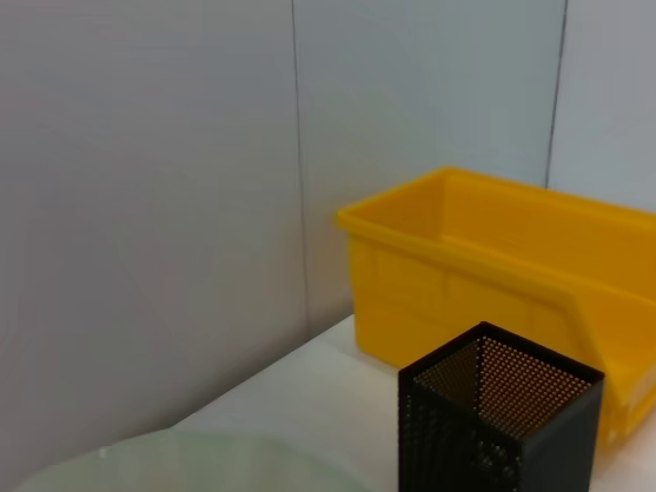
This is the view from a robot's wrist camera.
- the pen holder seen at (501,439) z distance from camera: 311 mm.
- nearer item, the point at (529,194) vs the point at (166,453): The point at (166,453).
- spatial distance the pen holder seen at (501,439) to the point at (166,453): 187 mm.
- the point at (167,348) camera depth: 497 mm.
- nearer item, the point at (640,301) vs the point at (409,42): The point at (640,301).
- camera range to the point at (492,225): 575 mm.
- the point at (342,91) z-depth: 556 mm.
